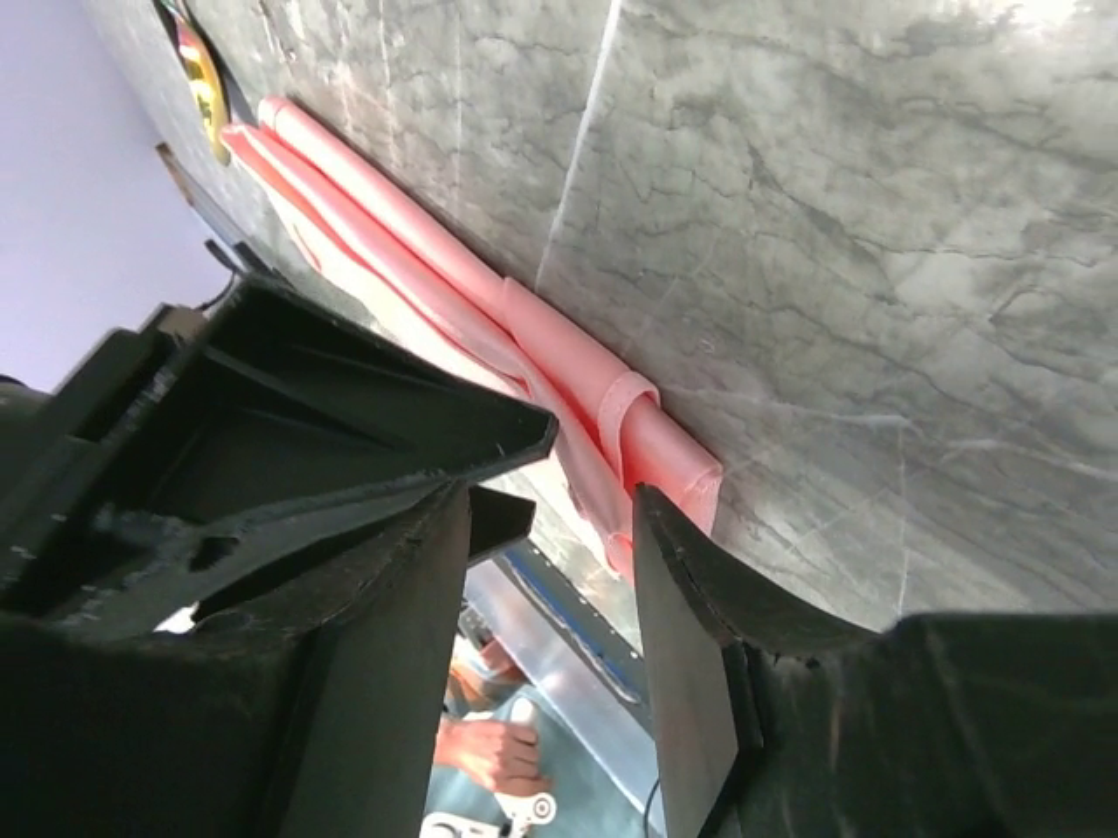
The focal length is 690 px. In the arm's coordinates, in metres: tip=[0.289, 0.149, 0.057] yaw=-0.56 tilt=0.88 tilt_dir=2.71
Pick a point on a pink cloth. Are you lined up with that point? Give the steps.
Pink cloth: pixel (367, 236)
Going straight down, the gripper lands at: (696, 390)
Gap right in the picture ≈ -0.126 m
Gap up in the picture ≈ -0.023 m (as if seen from straight overhead; perspective puts the point's pixel above the landing spot)
Picture right, in the arm's axes = (cos(yaw), sin(yaw)) = (cos(-0.56), sin(-0.56)) = (0.847, -0.531)
Picture up, in the arm's axes = (-sin(yaw), cos(yaw)) = (0.531, 0.847)
Move = gap right * picture right + gap up * picture up = -0.126 * (0.847, -0.531) + (-0.023) * (0.531, 0.847) = (-0.119, 0.047) m
Target = tip + move = (0.289, 0.149) + (-0.119, 0.047) = (0.170, 0.196) m
Distance to move = sqrt((-0.119)^2 + 0.047^2) = 0.128 m
Lined up (within 0.02 m)? 0.128 >= 0.02, so no
